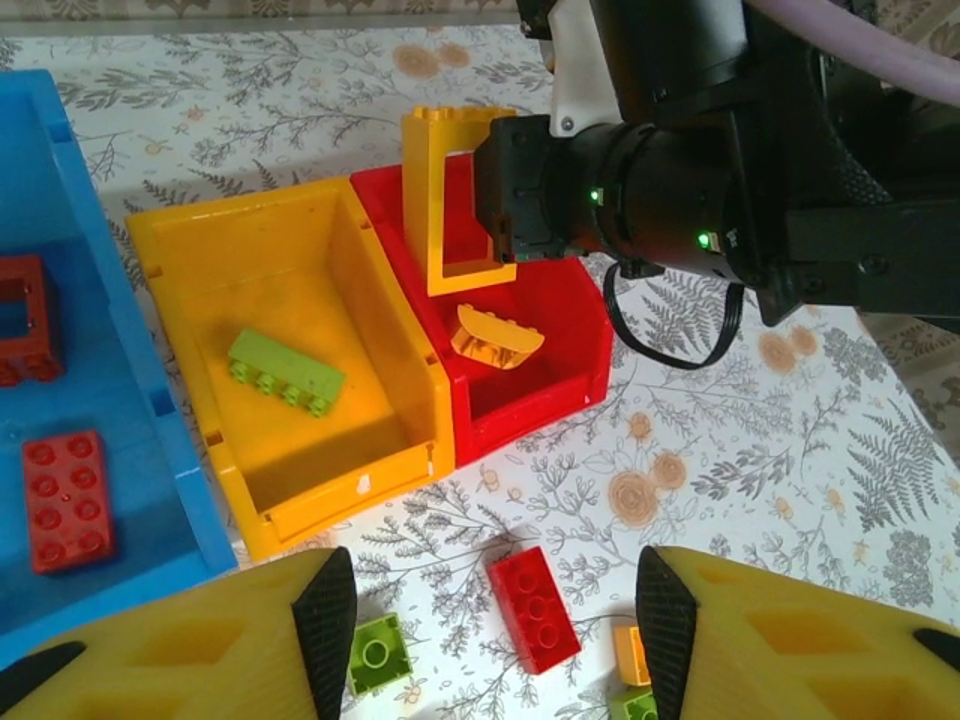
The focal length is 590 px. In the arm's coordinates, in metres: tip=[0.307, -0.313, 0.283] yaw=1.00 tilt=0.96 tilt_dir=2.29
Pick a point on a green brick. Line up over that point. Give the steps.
Green brick: at (285, 372)
Going straight down, the gripper lands at: (320, 627)
Offset right in the image ≈ -0.037 m
Offset up in the image ≈ 0.131 m
Image right, in the arm's axes = (cos(yaw), sin(yaw)) = (cos(1.00), sin(1.00)) = (0.540, 0.841)
Image up, in the arm's axes = (-sin(yaw), cos(yaw)) = (-0.841, 0.540)
Move = offset right × image right + offset up × image up = -0.037 × (0.540, 0.841) + 0.131 × (-0.841, 0.540) = (-0.130, 0.040) m
Goal = tip + move = (0.307, -0.313) + (-0.130, 0.040) = (0.177, -0.273) m
Distance to move = √((-0.130)² + 0.040²) = 0.136 m
Lined up already (within 0.02 m)? 0.136 ≥ 0.02, so no
